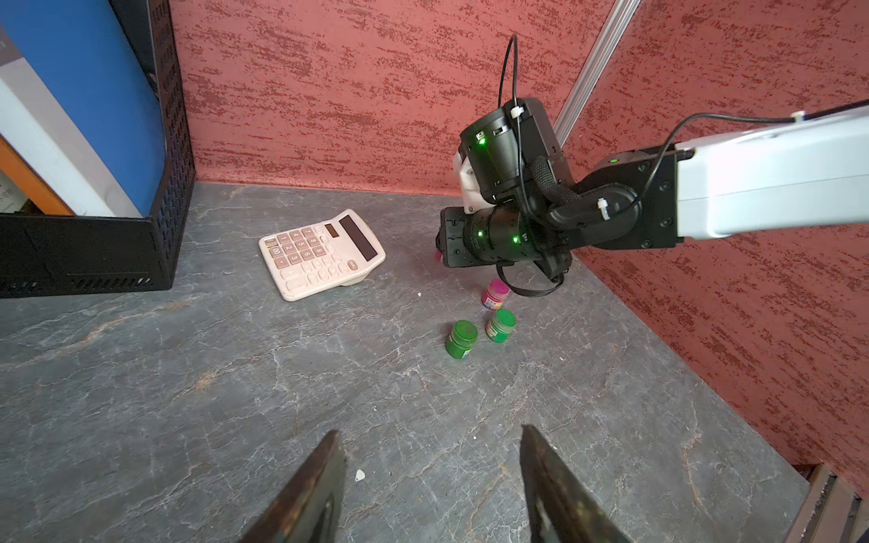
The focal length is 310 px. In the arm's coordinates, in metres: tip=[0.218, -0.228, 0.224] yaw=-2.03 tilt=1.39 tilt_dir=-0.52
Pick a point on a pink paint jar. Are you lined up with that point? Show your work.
Pink paint jar: at (496, 292)
Going straight down, the gripper lands: below the picture
Error right in the picture ≈ 0.166 m
Error up in the picture ≈ 0.311 m
Picture right, in the arm's axes = (cos(yaw), sin(yaw)) = (cos(-2.03), sin(-2.03)) = (-0.443, -0.896)
Picture up, in the arm's axes = (-sin(yaw), cos(yaw)) = (0.896, -0.443)
Move = error right · picture right + error up · picture up = 0.166 · (-0.443, -0.896) + 0.311 · (0.896, -0.443) = (0.205, -0.287) m
Goal = tip + move = (0.218, -0.228) + (0.205, -0.287) = (0.423, -0.515) m
Distance to move = √(0.205² + (-0.287)²) = 0.353 m
Lined up (within 0.02 m)? 0.353 ≥ 0.02, so no
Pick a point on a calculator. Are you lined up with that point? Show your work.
Calculator: at (318, 257)
Going straight down, the gripper lands: below the picture
Error right in the picture ≈ -0.102 m
Error up in the picture ≈ 0.302 m
Picture right, in the arm's axes = (cos(yaw), sin(yaw)) = (cos(-2.03), sin(-2.03)) = (-0.443, -0.896)
Picture up, in the arm's axes = (-sin(yaw), cos(yaw)) = (0.896, -0.443)
Move = error right · picture right + error up · picture up = -0.102 · (-0.443, -0.896) + 0.302 · (0.896, -0.443) = (0.316, -0.042) m
Goal = tip + move = (0.218, -0.228) + (0.316, -0.042) = (0.534, -0.270) m
Distance to move = √(0.316² + (-0.042)²) = 0.319 m
Lined up (within 0.02 m)? 0.319 ≥ 0.02, so no
